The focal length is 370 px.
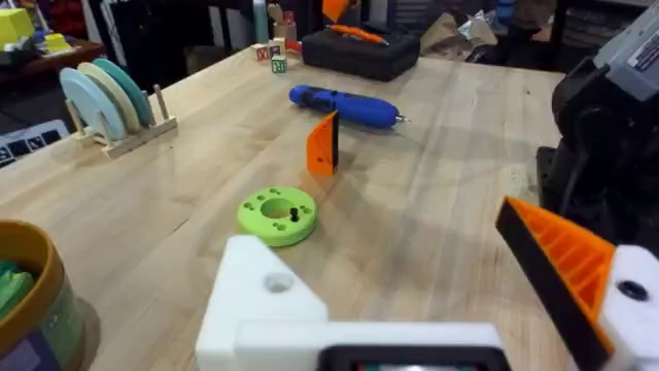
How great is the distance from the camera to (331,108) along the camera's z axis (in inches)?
25.19

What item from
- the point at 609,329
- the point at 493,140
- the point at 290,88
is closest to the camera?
the point at 609,329

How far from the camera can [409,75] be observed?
0.827 m

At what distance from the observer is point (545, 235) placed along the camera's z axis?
0.556 feet

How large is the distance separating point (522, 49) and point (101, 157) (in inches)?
69.15

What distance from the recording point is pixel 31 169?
0.524 m

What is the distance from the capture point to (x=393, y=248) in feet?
1.302

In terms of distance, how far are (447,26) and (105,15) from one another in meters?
2.344

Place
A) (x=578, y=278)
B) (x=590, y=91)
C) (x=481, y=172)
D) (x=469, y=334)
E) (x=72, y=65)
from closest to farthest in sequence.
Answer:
(x=469, y=334) < (x=578, y=278) < (x=590, y=91) < (x=481, y=172) < (x=72, y=65)

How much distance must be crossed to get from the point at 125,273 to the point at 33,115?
1.346 m

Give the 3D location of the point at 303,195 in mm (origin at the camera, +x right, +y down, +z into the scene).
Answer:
(-27, 7, 439)

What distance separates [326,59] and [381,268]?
0.604m

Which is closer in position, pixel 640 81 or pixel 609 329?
pixel 609 329

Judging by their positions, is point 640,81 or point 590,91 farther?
point 590,91

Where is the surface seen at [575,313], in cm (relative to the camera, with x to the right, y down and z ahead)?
(9.4, 4.7, 14.2)

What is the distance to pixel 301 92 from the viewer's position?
2.196 ft

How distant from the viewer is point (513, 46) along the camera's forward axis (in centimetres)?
169.1

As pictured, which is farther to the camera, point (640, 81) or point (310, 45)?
point (310, 45)

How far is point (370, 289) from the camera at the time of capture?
35.5cm

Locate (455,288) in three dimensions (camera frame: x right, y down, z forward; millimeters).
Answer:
(122, 93, 355)

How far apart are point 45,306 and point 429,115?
0.589m

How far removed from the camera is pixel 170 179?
50.2 centimetres

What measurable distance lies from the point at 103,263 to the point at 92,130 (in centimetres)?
29.5
